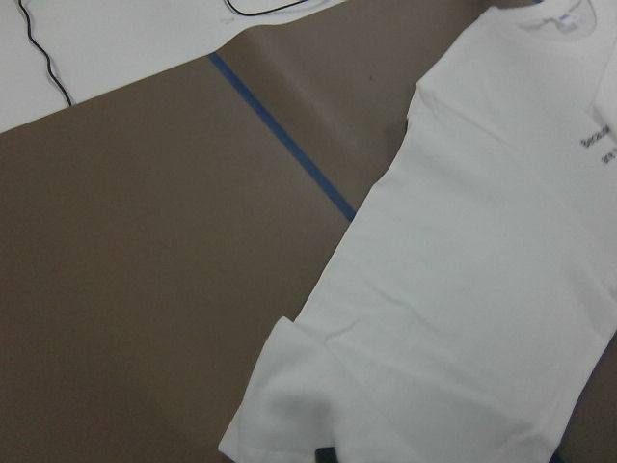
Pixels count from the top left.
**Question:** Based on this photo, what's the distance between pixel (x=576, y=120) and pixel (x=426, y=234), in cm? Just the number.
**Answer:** 22.6

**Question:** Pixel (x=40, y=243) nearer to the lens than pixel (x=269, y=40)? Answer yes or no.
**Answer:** yes

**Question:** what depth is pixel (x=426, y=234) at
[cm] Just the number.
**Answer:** 36.7

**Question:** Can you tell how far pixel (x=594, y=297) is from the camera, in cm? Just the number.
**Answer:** 35.0

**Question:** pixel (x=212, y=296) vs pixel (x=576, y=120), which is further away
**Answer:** pixel (x=576, y=120)

